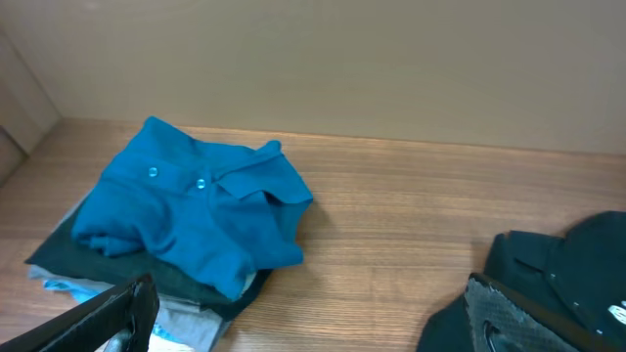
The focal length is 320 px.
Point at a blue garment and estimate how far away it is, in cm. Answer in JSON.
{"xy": [199, 200], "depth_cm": 37.7}
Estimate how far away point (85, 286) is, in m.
0.346
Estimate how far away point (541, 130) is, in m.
0.606
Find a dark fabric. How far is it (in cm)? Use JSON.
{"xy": [68, 259], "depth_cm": 33.7}
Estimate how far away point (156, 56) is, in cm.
52.2
